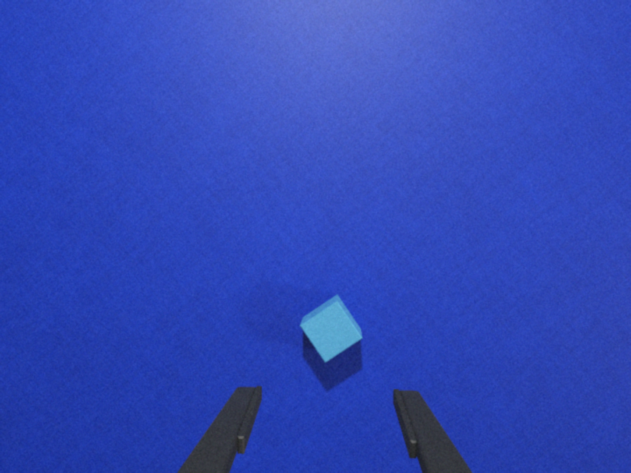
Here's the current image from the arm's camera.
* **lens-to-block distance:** 229 millimetres.
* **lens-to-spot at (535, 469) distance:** 248 millimetres.
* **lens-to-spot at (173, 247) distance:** 253 millimetres.
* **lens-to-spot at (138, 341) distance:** 256 millimetres.
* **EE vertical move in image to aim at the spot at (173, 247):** Up.
